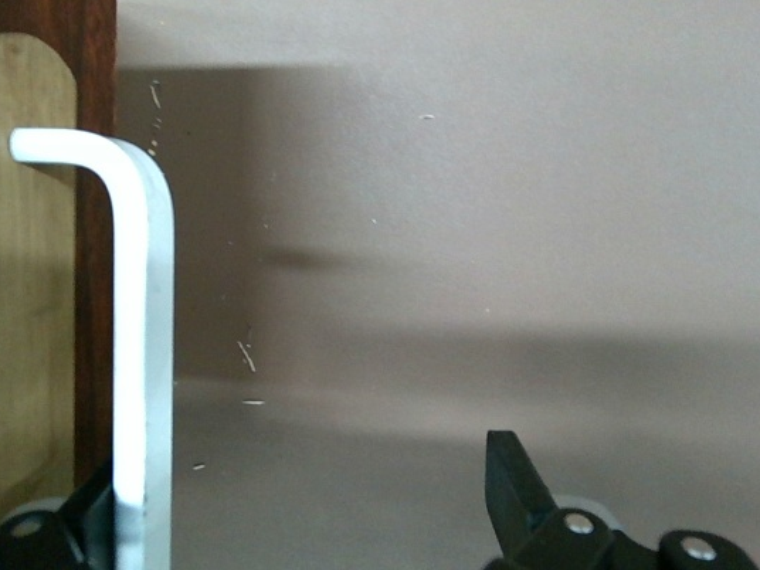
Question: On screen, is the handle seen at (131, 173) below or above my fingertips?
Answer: above

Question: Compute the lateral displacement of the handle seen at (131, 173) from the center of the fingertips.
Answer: left 3.5 cm

